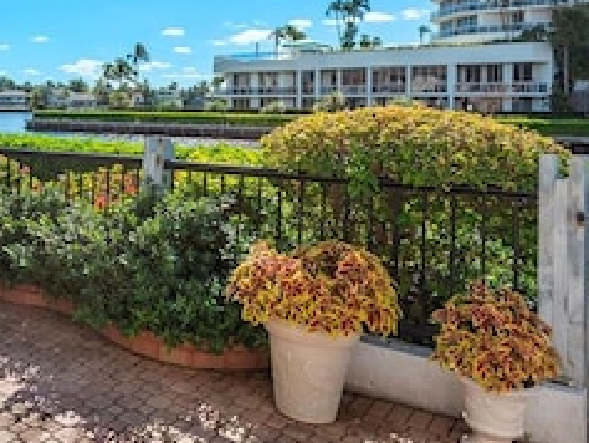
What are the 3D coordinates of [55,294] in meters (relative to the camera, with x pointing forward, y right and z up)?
(5.23, -2.06, -0.65)

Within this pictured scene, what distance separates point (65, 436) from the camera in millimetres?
3589

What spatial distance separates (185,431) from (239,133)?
110ft

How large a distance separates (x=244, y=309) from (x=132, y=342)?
1.16 metres

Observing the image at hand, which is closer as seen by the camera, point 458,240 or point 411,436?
point 411,436

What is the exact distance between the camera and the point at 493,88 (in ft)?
174

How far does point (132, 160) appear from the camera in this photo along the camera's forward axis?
562 cm

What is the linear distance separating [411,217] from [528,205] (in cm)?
71

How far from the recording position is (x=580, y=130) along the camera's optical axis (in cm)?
3031

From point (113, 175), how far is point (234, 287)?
9.07 ft

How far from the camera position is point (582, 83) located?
52708mm

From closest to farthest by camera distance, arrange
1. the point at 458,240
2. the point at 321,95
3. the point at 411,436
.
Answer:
the point at 411,436, the point at 458,240, the point at 321,95

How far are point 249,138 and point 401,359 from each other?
3188 centimetres

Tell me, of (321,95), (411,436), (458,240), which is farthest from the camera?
(321,95)

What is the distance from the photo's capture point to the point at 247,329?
4569 millimetres

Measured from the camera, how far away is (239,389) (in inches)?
178

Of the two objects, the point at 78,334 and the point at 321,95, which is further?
the point at 321,95

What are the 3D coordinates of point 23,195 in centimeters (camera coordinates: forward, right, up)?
(570, -263, 22)

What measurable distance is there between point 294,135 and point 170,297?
4.85 feet

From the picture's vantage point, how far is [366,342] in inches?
185

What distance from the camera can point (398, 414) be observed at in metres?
4.53

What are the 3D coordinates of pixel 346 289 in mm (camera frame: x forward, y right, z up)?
(4015, 233, -368)
